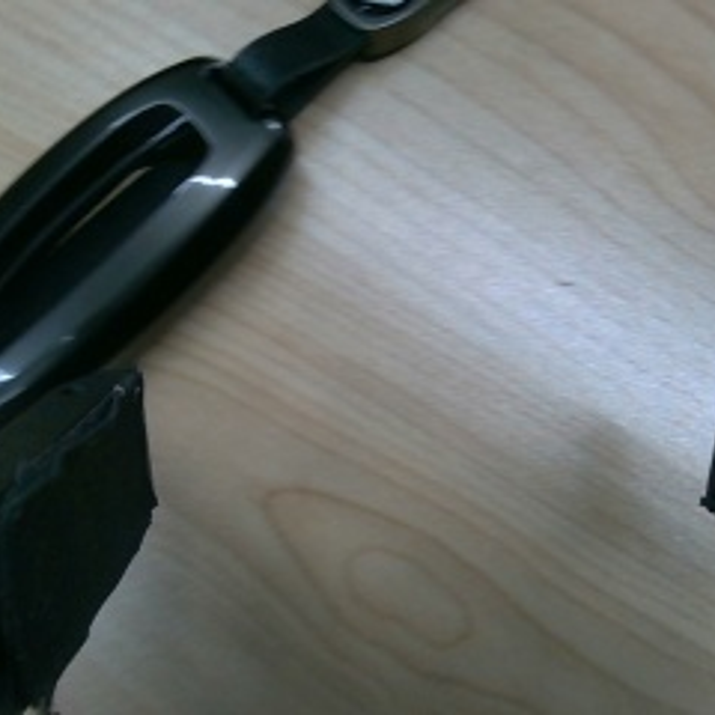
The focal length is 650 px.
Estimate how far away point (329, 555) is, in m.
0.125
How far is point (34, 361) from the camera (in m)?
0.117
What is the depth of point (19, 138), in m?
0.142
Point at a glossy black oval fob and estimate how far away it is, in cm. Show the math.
Location: (129, 207)
Endpoints: (94, 113), (227, 246)
Size in pixels = sqrt((227 - 94)**2 + (246 - 113)**2) = 188 px
True size ~ 3.5 cm
Depth = focal length * true size / size in pixels = 650 * 3.5 / 188 = 12.1 cm
